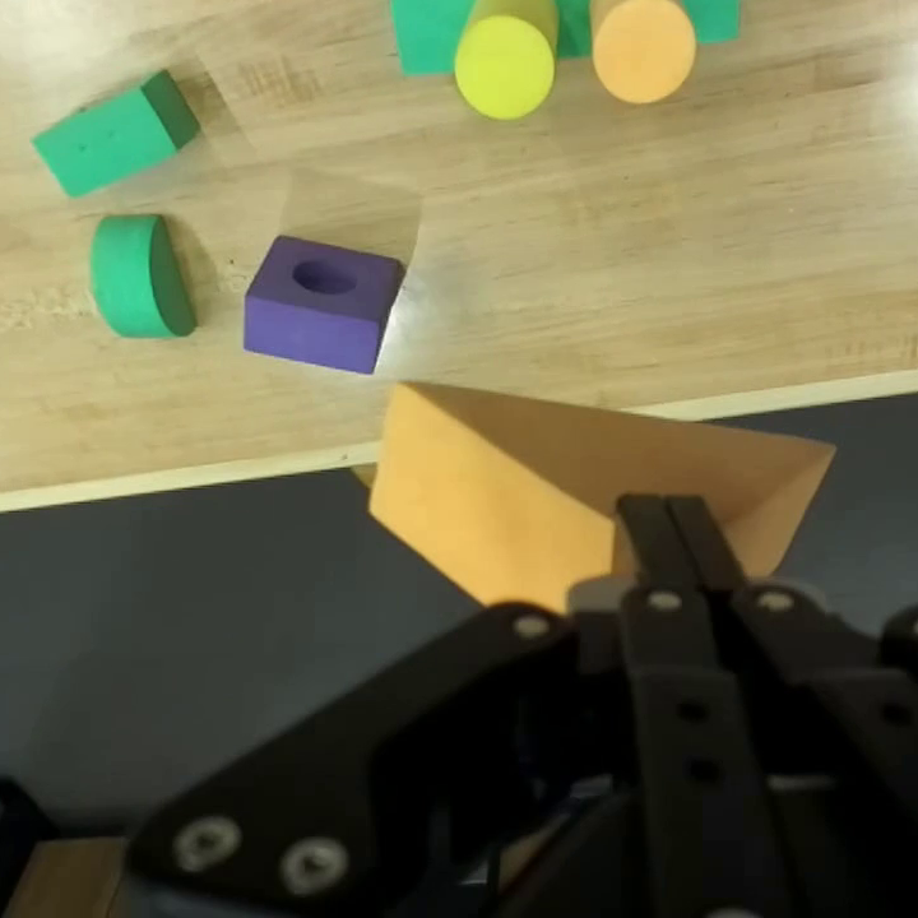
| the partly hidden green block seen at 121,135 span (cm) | 8 |
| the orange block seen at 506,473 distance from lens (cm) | 20 |
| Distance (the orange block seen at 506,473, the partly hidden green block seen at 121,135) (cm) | 41 |
